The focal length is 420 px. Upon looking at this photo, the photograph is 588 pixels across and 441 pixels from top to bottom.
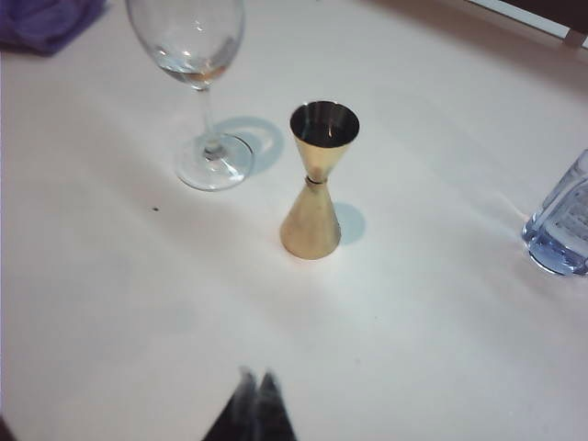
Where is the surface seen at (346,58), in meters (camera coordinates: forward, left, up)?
(0.507, -0.057, 0.195)

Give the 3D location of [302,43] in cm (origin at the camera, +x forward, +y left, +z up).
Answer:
(52.3, -0.4, 21.9)

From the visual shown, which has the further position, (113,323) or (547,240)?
(547,240)

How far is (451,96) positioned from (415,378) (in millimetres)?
321

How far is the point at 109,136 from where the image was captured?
416 millimetres

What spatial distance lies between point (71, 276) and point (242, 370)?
0.154 meters

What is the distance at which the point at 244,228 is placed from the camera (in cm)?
35.6

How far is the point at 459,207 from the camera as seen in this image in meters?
0.378

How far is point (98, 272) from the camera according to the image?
32.7 cm

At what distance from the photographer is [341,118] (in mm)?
268

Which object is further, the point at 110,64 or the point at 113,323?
the point at 110,64

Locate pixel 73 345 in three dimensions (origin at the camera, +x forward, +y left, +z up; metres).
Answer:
(0.293, 0.158, -0.088)

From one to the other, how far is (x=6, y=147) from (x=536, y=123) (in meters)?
0.537

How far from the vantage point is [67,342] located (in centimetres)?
29.4

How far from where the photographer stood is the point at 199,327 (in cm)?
30.3

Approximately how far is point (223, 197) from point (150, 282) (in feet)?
0.319

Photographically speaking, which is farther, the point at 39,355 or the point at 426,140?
the point at 426,140

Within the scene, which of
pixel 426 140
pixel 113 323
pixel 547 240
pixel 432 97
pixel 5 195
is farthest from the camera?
pixel 432 97

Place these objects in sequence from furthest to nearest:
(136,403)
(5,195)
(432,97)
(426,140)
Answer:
(432,97) > (426,140) > (5,195) > (136,403)

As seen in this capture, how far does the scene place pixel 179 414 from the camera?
0.883 ft

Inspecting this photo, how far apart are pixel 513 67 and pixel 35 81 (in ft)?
1.812

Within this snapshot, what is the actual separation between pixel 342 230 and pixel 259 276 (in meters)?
0.082

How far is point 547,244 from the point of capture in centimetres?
33.3
